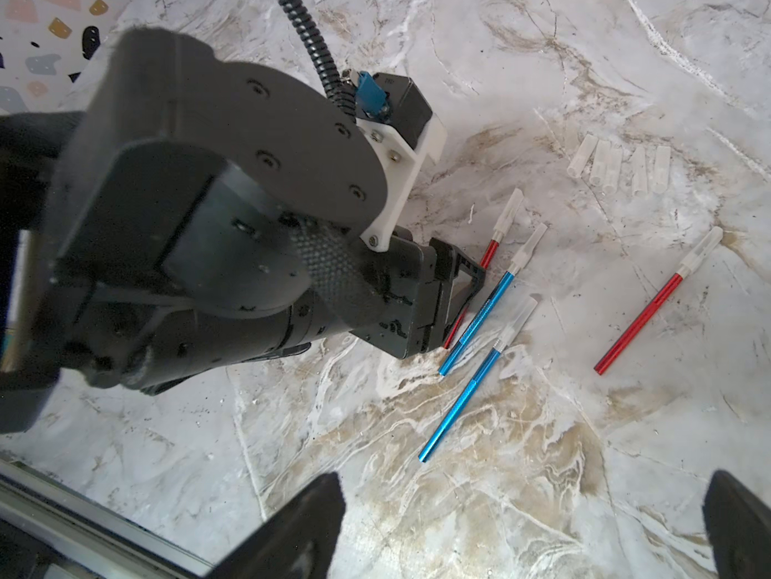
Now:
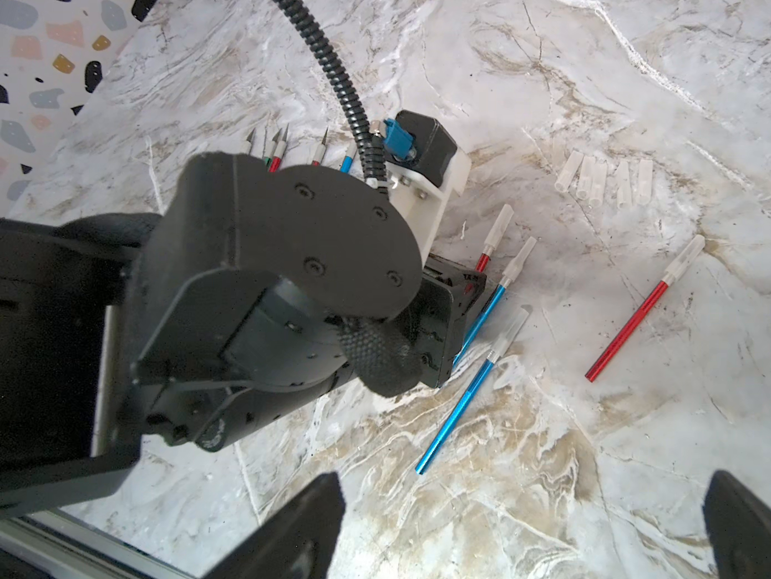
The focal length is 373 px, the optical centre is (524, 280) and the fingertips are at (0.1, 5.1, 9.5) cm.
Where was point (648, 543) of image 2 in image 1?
[654, 540]
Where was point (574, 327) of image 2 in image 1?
[584, 318]
